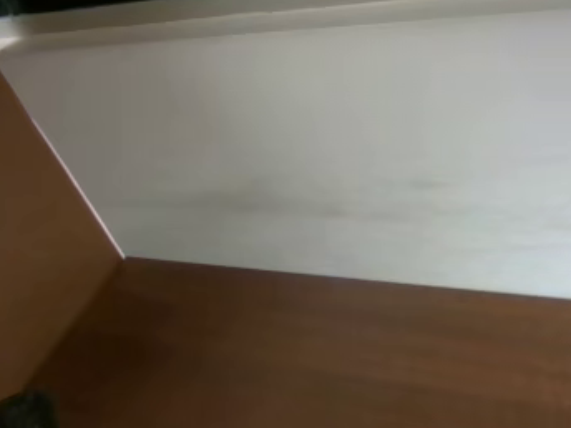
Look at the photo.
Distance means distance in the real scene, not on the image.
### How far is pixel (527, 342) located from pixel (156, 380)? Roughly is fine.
0.47 m

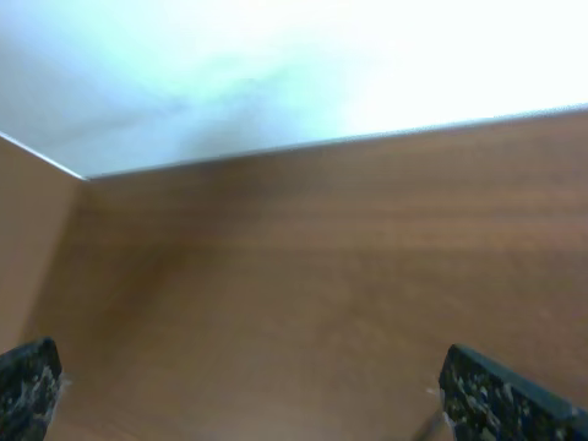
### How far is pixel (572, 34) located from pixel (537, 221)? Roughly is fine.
0.16 m

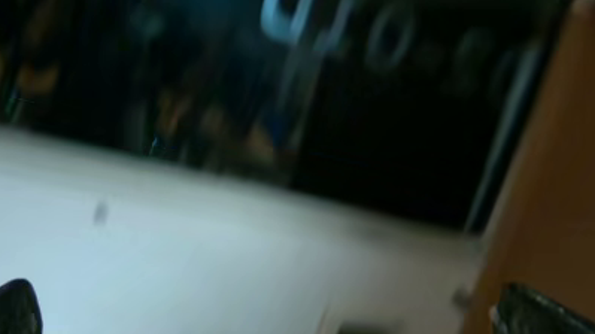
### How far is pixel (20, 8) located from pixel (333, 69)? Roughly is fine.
0.42 m

